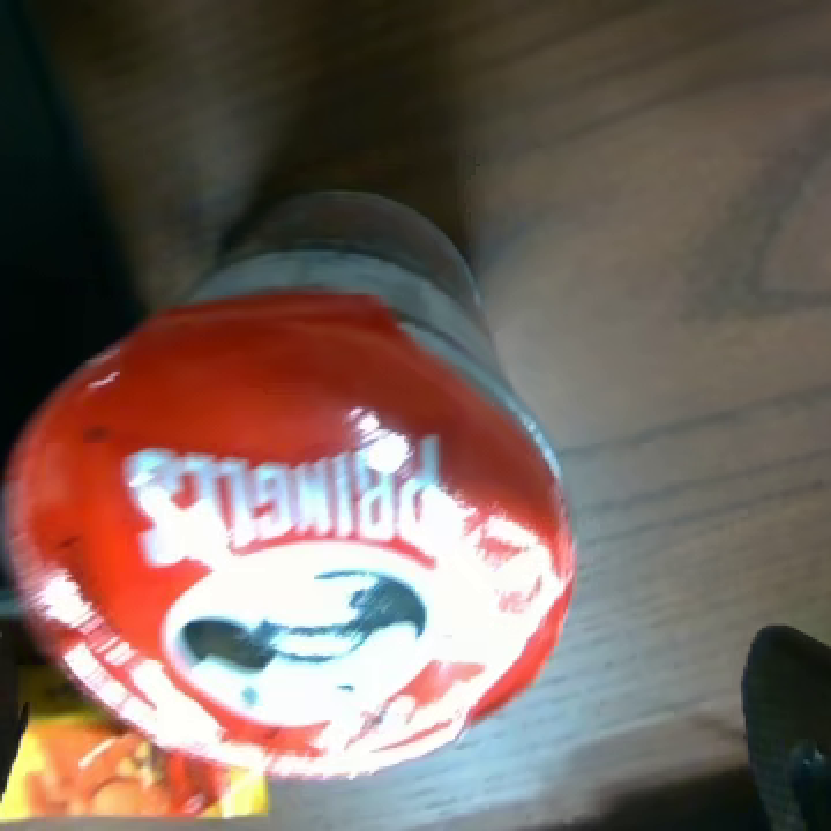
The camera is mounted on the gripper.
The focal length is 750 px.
(1) What vertical jog, in the gripper frame, puts the fingertips in line with the red can near <289, 538>, in centimetres? Positive means up.
Solution: 2.4
(2) How far does the red can near <289, 538> sit to either side of the jaws, in centimetres? Count right as positive.
Solution: -0.9
